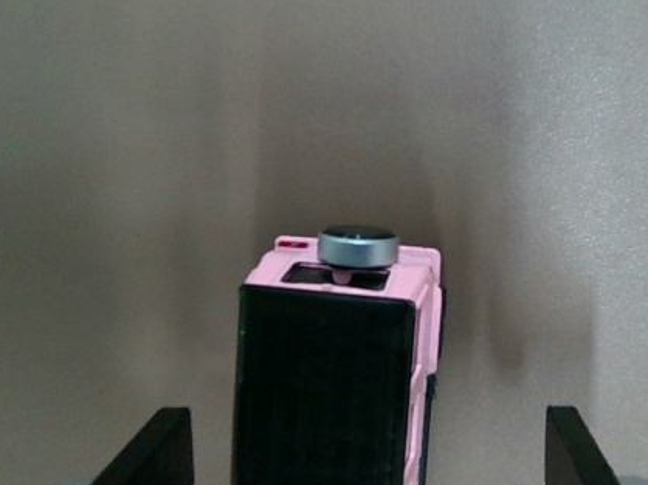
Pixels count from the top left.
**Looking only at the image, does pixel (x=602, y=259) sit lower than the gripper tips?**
no

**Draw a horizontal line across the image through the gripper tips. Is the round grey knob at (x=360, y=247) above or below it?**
above

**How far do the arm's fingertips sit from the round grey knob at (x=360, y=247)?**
50 millimeters

